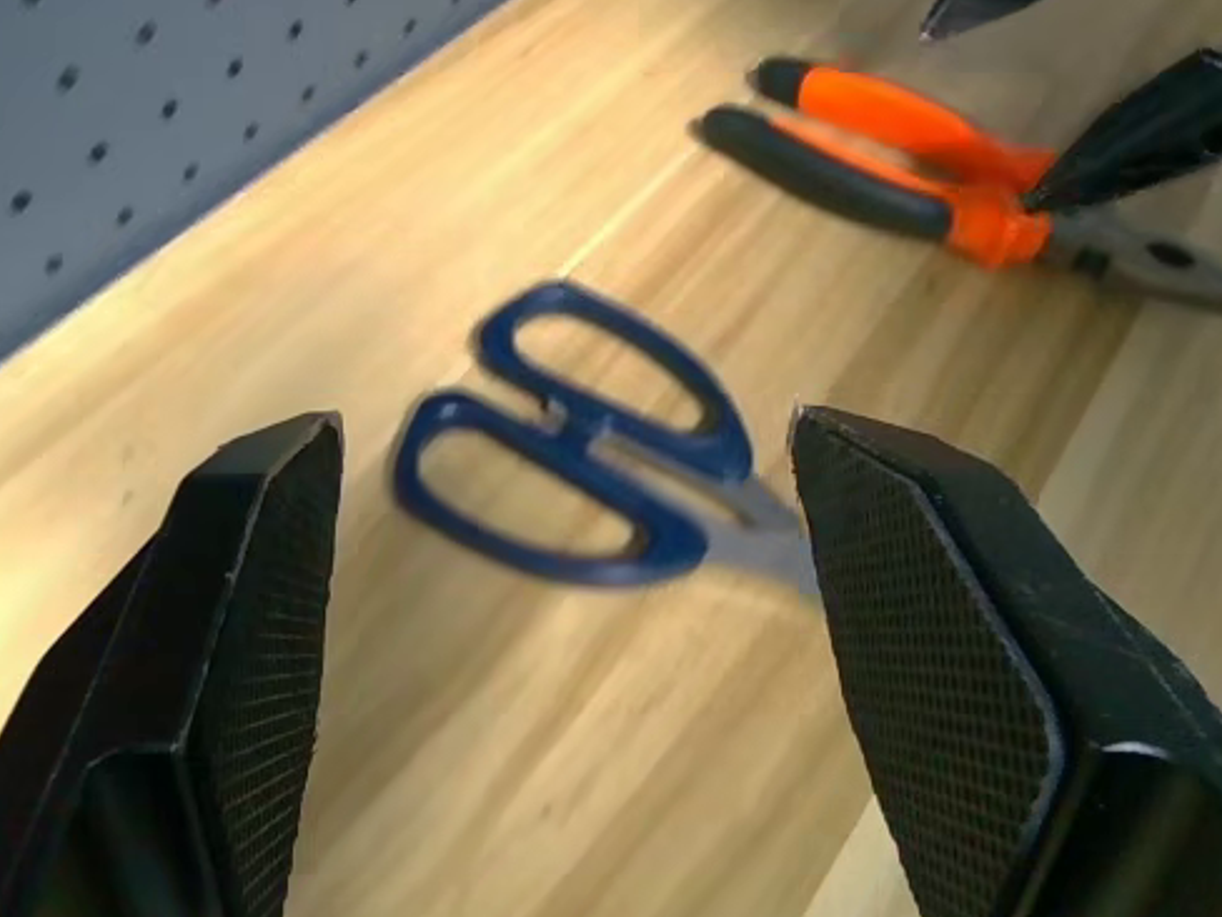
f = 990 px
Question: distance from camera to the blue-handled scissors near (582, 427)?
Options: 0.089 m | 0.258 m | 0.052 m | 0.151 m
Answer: 0.258 m

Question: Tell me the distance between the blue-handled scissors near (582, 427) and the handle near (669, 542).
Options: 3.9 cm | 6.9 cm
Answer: 3.9 cm

